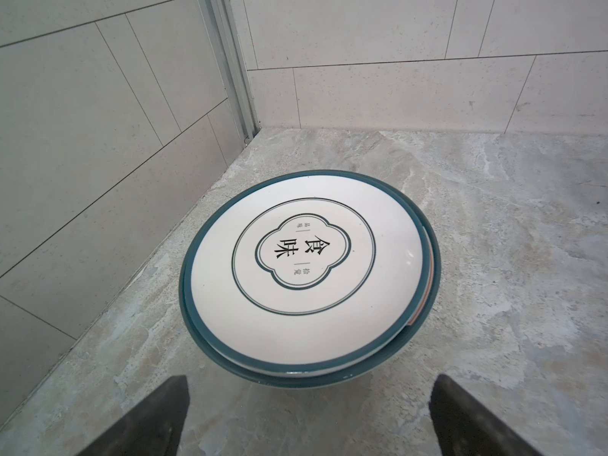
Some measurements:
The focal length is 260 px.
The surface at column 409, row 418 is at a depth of 135 millimeters.
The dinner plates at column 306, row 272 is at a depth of 183 millimeters.
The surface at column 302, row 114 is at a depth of 430 millimeters.
